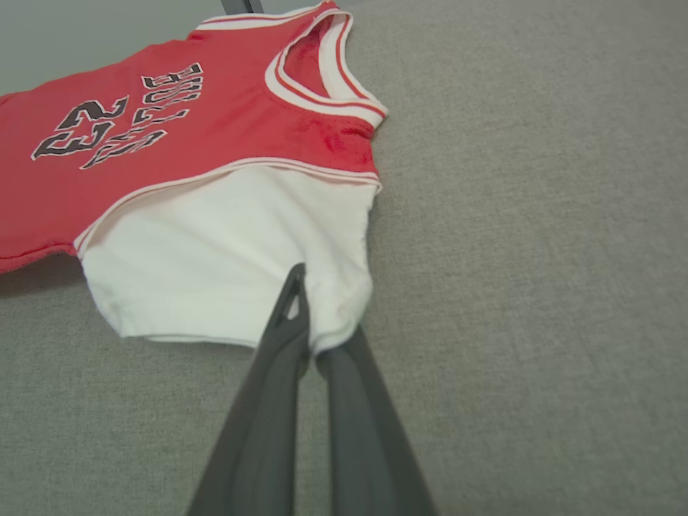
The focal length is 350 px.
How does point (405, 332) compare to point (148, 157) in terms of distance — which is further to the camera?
point (148, 157)

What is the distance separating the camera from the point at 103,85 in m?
0.324

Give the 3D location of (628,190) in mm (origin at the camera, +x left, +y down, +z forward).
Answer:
(-148, -35, 188)

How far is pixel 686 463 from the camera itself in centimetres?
13.7

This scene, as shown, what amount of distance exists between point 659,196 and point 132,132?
0.344 m

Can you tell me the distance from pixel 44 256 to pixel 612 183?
1.151 ft

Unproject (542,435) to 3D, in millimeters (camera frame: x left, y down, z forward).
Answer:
(-81, 72, 147)

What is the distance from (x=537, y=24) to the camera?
0.880 feet

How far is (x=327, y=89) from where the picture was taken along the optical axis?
0.248m

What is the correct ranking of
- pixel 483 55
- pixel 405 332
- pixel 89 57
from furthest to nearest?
1. pixel 89 57
2. pixel 483 55
3. pixel 405 332

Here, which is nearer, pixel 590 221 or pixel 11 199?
pixel 590 221

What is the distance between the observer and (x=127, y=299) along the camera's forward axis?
15.0 cm

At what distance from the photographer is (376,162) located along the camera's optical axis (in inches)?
8.57

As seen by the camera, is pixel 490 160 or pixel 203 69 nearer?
pixel 490 160

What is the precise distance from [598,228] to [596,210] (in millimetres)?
11

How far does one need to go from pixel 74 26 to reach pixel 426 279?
0.759 metres

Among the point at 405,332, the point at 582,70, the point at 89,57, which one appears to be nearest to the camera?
the point at 405,332

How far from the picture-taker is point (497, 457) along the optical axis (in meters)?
0.146

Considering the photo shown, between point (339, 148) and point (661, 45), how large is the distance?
0.234 meters

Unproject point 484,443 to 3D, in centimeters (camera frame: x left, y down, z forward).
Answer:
(-5.8, 7.7, 14.9)

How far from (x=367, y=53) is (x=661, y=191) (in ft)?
0.709

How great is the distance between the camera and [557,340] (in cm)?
16.1

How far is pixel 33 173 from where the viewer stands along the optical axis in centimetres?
26.0
